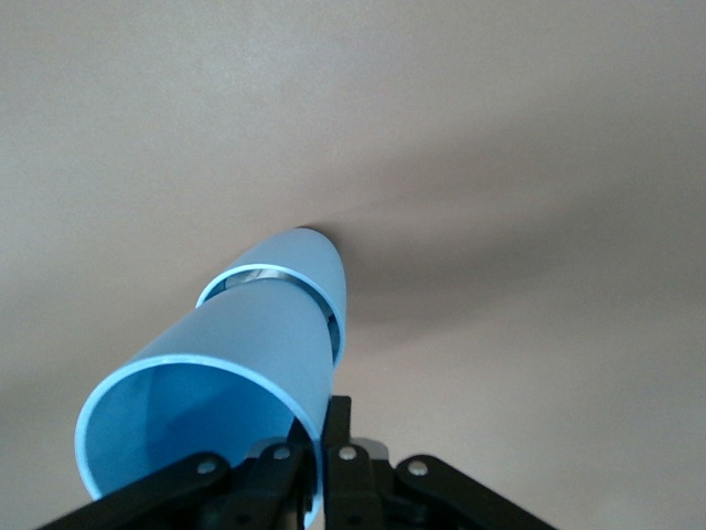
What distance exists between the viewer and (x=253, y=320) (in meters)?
0.139

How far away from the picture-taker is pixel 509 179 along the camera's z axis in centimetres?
28.4

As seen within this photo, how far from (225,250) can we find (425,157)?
157 millimetres

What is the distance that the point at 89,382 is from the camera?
36.3 cm

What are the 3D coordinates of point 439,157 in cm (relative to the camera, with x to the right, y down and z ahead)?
(5.5, -7.2, 28.1)

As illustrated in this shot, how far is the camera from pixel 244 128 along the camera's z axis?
281mm

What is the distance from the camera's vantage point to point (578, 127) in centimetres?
26.9

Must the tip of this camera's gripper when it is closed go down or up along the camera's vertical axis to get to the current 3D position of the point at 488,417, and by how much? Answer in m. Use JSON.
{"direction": "down", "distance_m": 0.066}

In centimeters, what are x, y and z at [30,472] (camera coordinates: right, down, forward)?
(-31.0, 19.6, 40.4)

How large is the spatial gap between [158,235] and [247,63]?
0.451ft

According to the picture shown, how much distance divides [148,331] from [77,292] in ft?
0.202

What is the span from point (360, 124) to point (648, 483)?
389 mm

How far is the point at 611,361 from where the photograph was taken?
328mm

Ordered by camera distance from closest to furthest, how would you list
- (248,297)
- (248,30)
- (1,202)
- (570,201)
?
1. (248,297)
2. (248,30)
3. (570,201)
4. (1,202)

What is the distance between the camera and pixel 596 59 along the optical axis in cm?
25.5

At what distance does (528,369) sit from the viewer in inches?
13.19

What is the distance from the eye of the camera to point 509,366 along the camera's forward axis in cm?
33.5

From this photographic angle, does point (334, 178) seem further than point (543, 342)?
No

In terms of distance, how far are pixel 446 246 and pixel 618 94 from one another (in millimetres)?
141

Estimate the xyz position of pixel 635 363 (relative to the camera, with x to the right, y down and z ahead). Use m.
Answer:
(0.217, 0.075, 0.328)

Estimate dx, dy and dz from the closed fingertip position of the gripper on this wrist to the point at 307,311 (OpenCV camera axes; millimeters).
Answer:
(-9, -42, 8)

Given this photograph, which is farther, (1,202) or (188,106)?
(1,202)

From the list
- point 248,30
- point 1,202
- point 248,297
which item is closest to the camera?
point 248,297

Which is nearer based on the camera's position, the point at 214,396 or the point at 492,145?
the point at 214,396

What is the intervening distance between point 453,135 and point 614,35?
0.107 metres

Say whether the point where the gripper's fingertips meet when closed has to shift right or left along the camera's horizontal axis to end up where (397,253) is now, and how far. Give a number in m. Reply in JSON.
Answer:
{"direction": "right", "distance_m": 0.041}

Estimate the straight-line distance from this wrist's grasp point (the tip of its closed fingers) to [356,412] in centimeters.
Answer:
20.6
